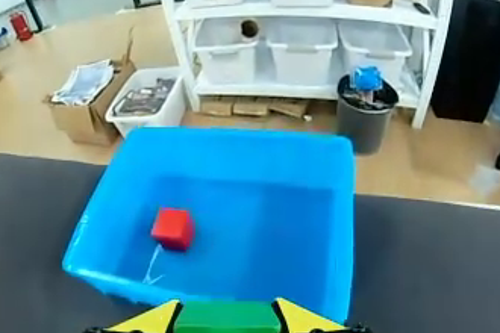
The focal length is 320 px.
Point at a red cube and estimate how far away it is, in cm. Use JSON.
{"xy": [173, 229], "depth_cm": 28.6}
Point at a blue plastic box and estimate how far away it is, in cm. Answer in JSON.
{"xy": [267, 194], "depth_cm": 33.0}
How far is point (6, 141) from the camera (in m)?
1.70
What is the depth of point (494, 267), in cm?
24.2
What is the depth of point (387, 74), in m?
1.20
